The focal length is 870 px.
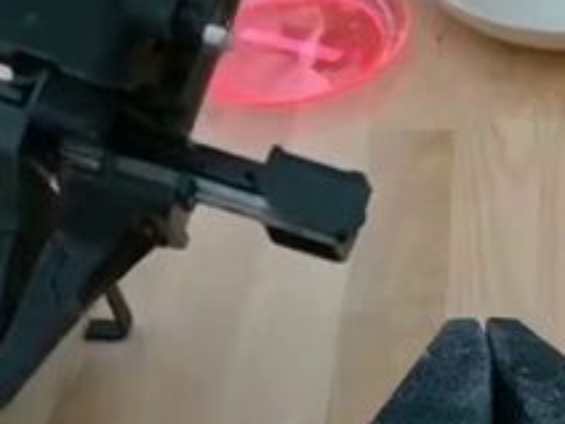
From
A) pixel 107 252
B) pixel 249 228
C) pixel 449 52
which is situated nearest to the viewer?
pixel 107 252

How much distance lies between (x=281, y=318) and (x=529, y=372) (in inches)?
12.56

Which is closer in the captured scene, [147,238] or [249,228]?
[147,238]

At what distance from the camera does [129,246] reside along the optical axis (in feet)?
0.928

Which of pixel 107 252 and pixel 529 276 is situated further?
pixel 529 276

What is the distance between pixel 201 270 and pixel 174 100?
0.589ft

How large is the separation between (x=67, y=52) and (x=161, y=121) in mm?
47

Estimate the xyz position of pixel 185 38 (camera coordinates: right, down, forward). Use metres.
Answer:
(-0.025, -0.046, 0.235)

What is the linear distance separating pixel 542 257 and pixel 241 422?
0.158 m

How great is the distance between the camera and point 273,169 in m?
0.261

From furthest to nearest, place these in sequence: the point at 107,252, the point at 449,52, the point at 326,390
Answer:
the point at 449,52 → the point at 326,390 → the point at 107,252

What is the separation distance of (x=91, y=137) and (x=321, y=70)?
0.946ft

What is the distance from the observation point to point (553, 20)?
52.9cm

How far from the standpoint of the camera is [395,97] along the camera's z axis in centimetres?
50.3

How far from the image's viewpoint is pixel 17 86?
0.267m

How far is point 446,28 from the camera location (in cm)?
54.7

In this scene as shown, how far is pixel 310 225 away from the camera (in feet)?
0.841

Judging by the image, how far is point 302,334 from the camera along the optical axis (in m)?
0.393

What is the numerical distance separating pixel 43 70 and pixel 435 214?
229 mm

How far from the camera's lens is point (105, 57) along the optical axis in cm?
22.4

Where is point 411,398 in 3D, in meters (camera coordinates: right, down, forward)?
(0.012, 0.017, 0.078)

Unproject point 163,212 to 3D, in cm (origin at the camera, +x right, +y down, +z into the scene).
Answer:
(-3.4, 0.0, 26.7)
